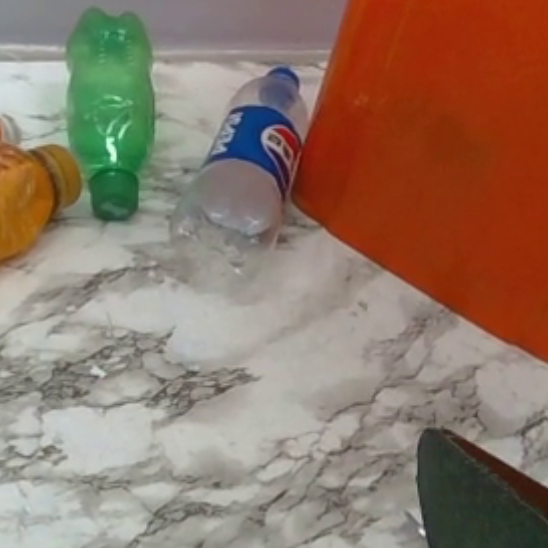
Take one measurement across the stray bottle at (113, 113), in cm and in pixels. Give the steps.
True size ≈ 5.5 cm
Edge pixels: (68, 115), (153, 113)
Size in the image = √((153 - 68)² + (115 - 113)²) = 85 px
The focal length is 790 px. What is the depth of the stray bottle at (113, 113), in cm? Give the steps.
Depth = focal length · true size / size in the image = 790 · 5.5 / 85 = 51.1 cm
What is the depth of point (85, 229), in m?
0.500
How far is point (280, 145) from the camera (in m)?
0.517
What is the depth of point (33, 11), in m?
0.619
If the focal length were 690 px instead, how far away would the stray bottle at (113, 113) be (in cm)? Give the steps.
Depth = focal length · true size / size in the image = 690 · 5.5 / 85 = 44.6 cm
